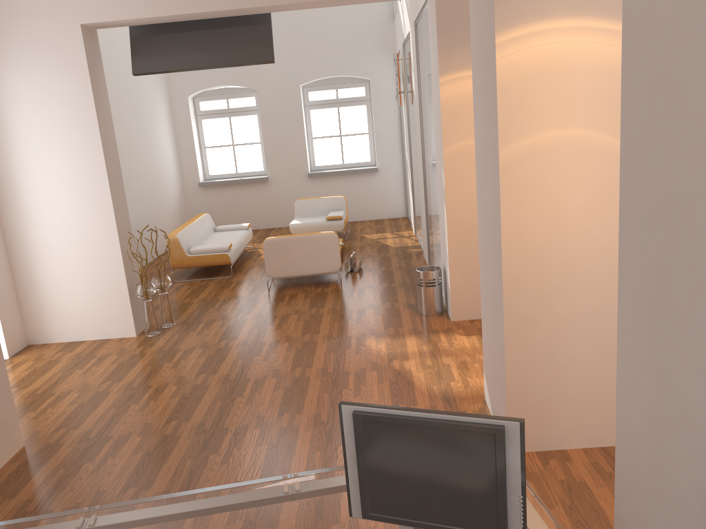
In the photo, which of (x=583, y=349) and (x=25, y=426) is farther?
(x=25, y=426)

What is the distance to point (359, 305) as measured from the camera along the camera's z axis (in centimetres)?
657

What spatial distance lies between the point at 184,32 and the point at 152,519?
5085 millimetres

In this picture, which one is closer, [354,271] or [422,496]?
[422,496]

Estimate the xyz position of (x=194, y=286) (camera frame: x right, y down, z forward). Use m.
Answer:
(-2.06, 0.29, 7.97)

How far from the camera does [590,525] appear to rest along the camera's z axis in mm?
2893

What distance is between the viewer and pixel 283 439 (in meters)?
3.92

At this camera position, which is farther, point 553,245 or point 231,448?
point 231,448

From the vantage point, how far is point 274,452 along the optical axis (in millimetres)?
3782

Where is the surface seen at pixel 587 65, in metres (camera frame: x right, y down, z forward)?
(1.17, -0.99, 3.04)

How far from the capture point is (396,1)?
10392 mm

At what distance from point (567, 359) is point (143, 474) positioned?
101 inches

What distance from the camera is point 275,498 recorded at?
6.74 ft

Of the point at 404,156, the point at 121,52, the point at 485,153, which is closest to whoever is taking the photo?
the point at 485,153

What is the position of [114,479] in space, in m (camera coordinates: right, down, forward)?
(-1.42, 1.28, 3.64)

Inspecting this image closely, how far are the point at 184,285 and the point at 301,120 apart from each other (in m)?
4.68

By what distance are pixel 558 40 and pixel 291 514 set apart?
8.17 ft

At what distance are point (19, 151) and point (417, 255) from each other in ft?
16.5

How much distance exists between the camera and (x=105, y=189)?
5.84 m

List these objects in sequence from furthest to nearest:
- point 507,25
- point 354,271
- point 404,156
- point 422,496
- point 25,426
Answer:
1. point 404,156
2. point 354,271
3. point 25,426
4. point 507,25
5. point 422,496

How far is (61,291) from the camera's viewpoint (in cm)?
609

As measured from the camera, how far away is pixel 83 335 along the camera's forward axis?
6.20 m

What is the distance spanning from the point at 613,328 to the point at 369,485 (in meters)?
2.11
